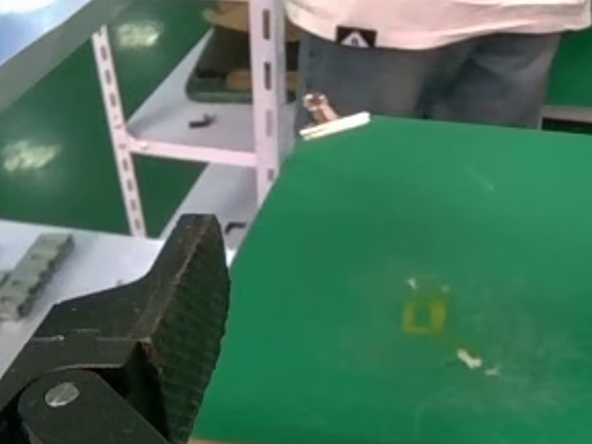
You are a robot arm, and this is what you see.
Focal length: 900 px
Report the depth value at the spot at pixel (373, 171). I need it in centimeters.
That's 83.0cm.
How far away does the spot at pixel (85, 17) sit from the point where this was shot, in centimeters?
44.9cm, roughly.
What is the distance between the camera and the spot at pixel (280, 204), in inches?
I'd estimate 31.3in.
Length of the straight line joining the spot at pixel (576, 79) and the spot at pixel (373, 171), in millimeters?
Best guess: 656mm.
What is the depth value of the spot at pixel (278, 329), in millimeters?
Close to 668mm.
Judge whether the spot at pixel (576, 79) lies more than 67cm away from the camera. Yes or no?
yes
